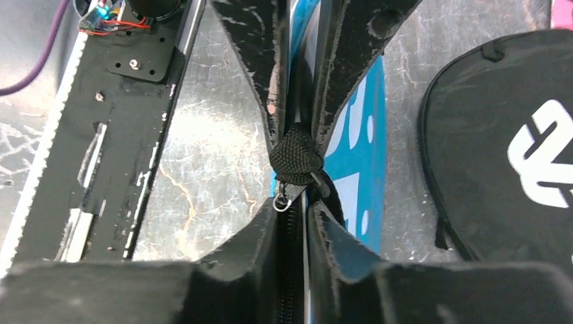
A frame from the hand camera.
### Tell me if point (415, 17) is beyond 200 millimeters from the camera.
yep

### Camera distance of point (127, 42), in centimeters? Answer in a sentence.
Relative to the camera, point (127, 42) sits at a depth of 37.7 centimeters.

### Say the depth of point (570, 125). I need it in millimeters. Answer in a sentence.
From where the picture was taken, point (570, 125) is about 311 millimeters away.

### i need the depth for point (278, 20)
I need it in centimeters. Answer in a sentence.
Along the camera's viewing axis, point (278, 20) is 8.3 centimeters out.

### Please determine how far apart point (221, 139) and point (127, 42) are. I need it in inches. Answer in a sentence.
Between point (221, 139) and point (127, 42), the distance is 6.2 inches.

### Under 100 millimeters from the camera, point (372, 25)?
yep

